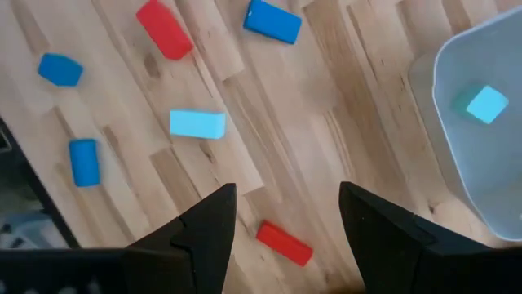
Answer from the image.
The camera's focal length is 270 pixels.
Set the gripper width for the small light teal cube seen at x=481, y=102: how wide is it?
around 4.0 cm
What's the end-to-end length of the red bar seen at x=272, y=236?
around 7.9 cm
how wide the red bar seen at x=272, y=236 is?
around 2.7 cm
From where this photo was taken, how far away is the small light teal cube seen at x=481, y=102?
around 26.5 cm
